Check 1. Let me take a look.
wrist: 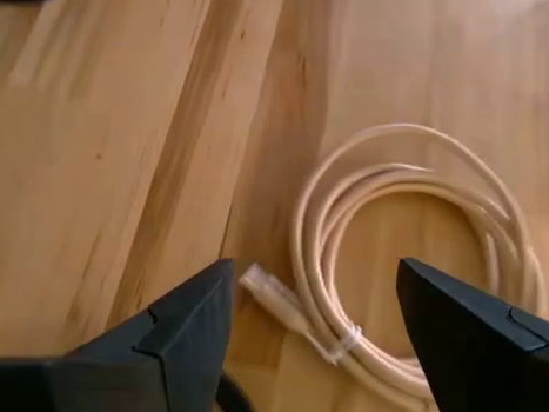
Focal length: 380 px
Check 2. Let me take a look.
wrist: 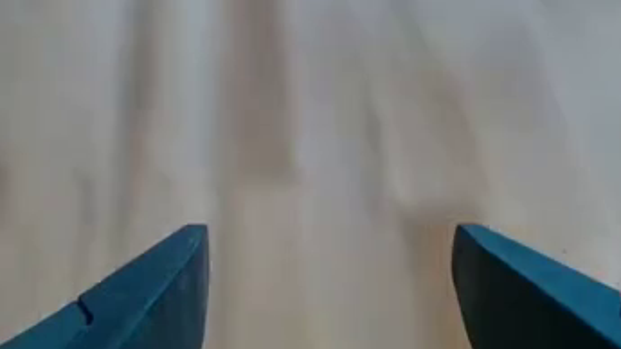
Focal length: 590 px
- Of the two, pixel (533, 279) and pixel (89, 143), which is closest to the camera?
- Pixel (533, 279)
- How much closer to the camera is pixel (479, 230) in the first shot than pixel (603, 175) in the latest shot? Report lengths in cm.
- 4 cm
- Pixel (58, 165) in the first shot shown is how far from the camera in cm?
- About 20 cm
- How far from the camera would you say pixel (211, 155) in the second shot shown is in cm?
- About 28 cm
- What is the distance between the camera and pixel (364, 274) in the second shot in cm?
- About 26 cm
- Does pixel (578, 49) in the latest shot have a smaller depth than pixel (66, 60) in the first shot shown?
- No
